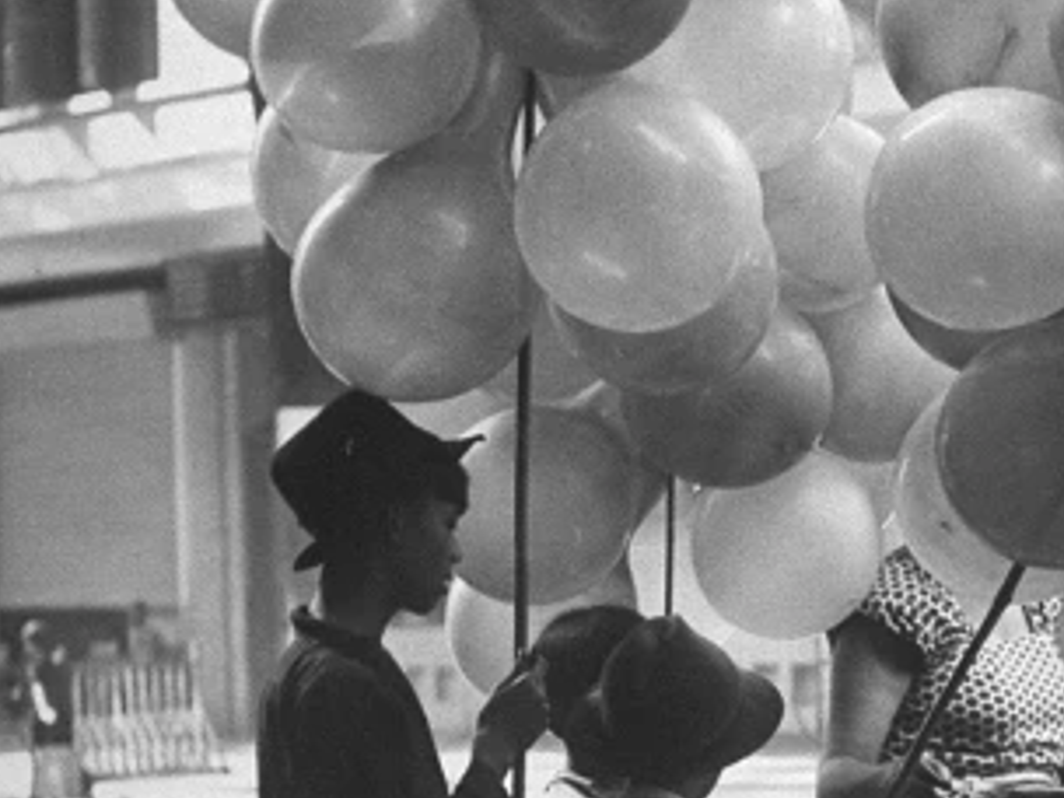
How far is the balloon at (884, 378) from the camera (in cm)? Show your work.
Opposite edges: (881, 290), (881, 465)
True span ≈ 25.0 cm
Span in the image = 465 - 290 = 175 px
Focal length ≈ 3300 px
Distance = focal length × true span / span in the image = 3300 × 25.0 / 175 = 471.4 cm
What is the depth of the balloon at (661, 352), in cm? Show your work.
Opposite edges: (579, 358), (778, 285)
True span ≈ 27.0 cm
Span in the image = √((778 - 579)² + (358 - 285)²) = 212 px
Distance = focal length × true span / span in the image = 3300 × 27.0 / 212 = 420.3 cm
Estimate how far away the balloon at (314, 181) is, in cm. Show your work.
Opposite edges: (370, 156), (283, 254)
True span ≈ 17.9 cm
Span in the image = √((370 - 283)² + (254 - 156)²) = 131 px
Distance = focal length × true span / span in the image = 3300 × 17.9 / 131 = 450.9 cm
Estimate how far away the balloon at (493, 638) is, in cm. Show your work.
Opposite edges: (457, 671), (629, 566)
True span ≈ 30.8 cm
Span in the image = √((629 - 457)² + (671 - 566)²) = 202 px
Distance = focal length × true span / span in the image = 3300 × 30.8 / 202 = 503.2 cm
